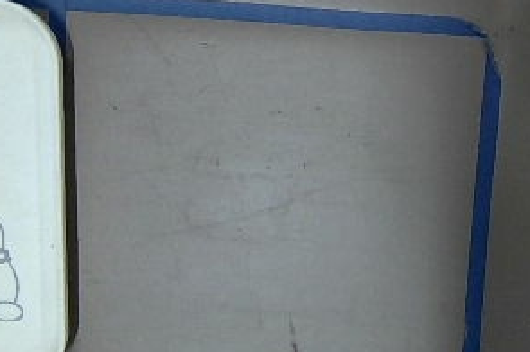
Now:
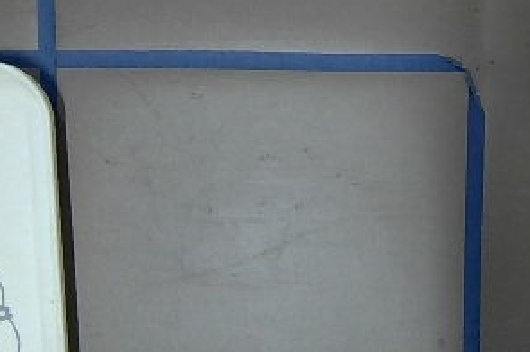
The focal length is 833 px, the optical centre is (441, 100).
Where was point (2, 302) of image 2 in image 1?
[2, 245]
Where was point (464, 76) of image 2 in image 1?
[482, 41]
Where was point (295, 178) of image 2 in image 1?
[305, 136]
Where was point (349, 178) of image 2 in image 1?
[360, 139]
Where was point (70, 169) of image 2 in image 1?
[77, 114]
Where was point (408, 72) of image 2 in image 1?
[426, 34]
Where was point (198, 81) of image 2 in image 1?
[211, 32]
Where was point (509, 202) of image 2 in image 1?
[520, 171]
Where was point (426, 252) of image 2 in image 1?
[434, 217]
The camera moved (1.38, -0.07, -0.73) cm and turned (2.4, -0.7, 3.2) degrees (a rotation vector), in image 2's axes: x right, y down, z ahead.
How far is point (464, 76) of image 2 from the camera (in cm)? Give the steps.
In image 1: (482, 41)
Lens distortion: small
Corrected for the turn = (482, 41) rotated by (-2.4, 0.7, -3.2) degrees = (490, 73)
Shift in x = 490 - 464 = 26 px
Pixels from centre = 490 - 441 = 49 px
Depth = (focal length * move right - pixels from centre * move ahead) / shift = (833 * 1.38 - 49 * (-0.73)) / 26 = (1149.54 - (-35.77)) / 26 = 1185.31 / 26 = 45.6 cm
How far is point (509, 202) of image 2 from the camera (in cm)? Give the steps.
In image 1: (520, 171)
Lens distortion: small
Corrected for the turn = (520, 171) rotated by (-2.4, 0.7, -3.2) degrees = (535, 202)
Shift in x = 535 - 509 = 26 px
Pixels from centre = 535 - 441 = 94 px
Depth = (focal length * move right - pixels from centre * move ahead) / shift = (833 * 1.38 - 94 * (-0.73)) / 26 = (1149.54 - (-68.62)) / 26 = 1218.16 / 26 = 46.9 cm
